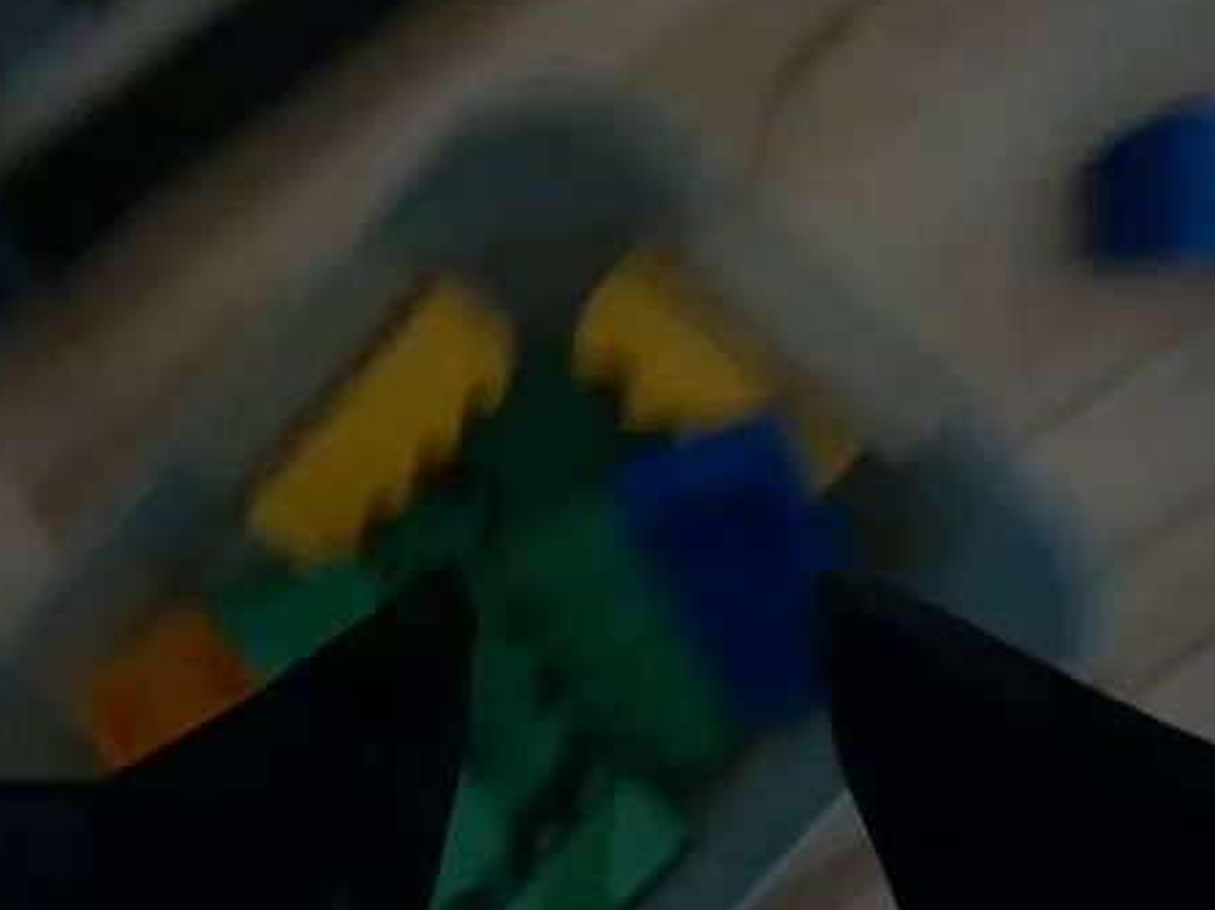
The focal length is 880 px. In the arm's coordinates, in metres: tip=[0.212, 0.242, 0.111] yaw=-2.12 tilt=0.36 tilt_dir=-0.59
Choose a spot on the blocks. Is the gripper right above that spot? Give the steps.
Blocks: at (599, 506)
Going straight down, the gripper lands at: (622, 555)
Gap right in the picture ≈ -0.004 m
Gap up in the picture ≈ 0.010 m
Picture right, in the arm's axes = (cos(yaw), sin(yaw)) = (cos(-2.12), sin(-2.12)) = (-0.522, -0.853)
Picture up, in the arm's axes = (-sin(yaw), cos(yaw)) = (0.853, -0.522)
Move = gap right * picture right + gap up * picture up = -0.004 * (-0.522, -0.853) + 0.010 * (0.853, -0.522) = (0.011, -0.002) m
Target = tip + move = (0.212, 0.242) + (0.011, -0.002) = (0.223, 0.240) m
Length of the move = sqrt(0.011^2 + (-0.002)^2) = 0.011 m
Lined up (within 0.02 m)? 0.011 < 0.02, so yes
